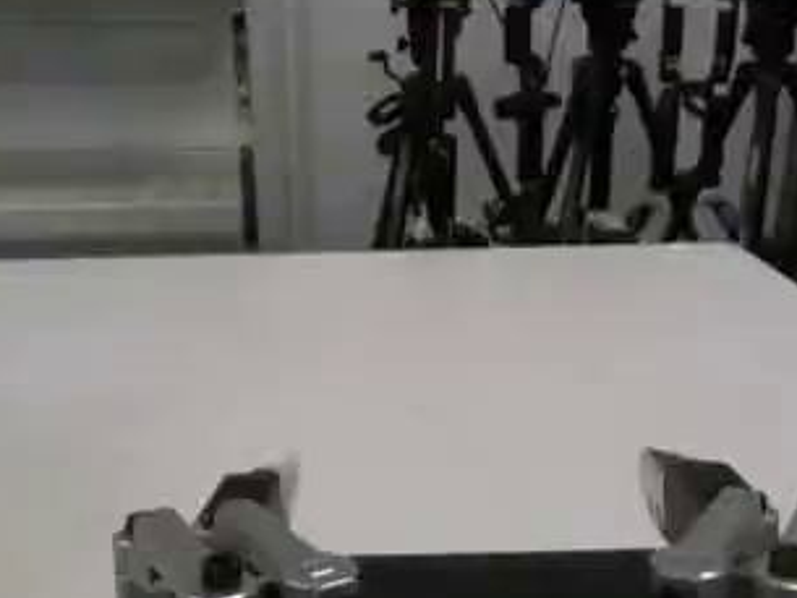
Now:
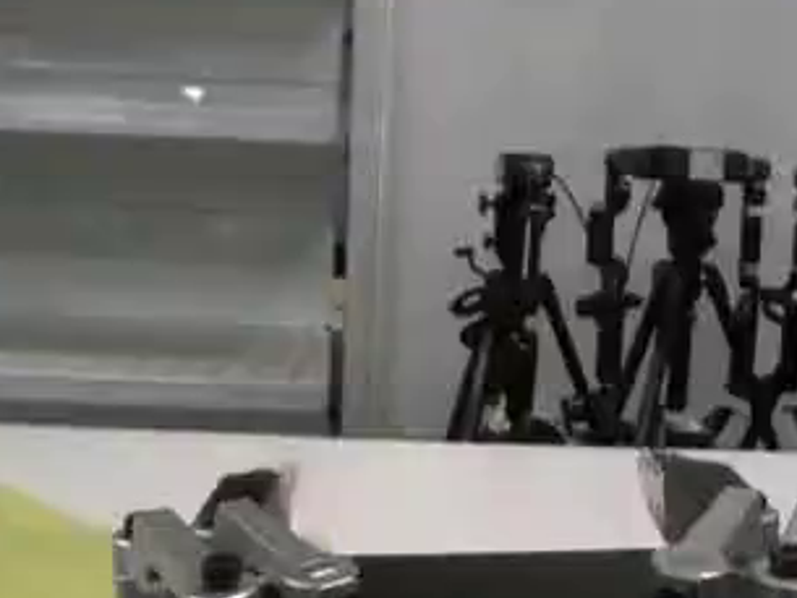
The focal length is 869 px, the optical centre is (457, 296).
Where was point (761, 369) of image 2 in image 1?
[682, 165]
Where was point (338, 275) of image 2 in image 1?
[242, 87]
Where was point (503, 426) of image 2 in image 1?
[425, 235]
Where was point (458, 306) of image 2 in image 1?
[375, 115]
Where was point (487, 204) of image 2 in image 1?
[399, 4]
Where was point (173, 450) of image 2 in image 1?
[79, 280]
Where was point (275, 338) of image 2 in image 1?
[185, 161]
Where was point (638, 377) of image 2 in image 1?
[560, 178]
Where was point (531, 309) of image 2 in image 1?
[449, 113]
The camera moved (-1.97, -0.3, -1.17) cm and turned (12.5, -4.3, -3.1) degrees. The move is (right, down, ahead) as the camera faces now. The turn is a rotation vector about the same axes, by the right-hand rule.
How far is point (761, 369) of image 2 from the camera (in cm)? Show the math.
Match in image 1: (682, 165)
Lens distortion: small
Corrected for the turn = (682, 165) rotated by (-12.5, 4.3, 3.1) degrees = (753, 369)
Shift in x = 753 - 761 = -8 px, too small to triangulate
Depth by eye ≈ 159.7 cm
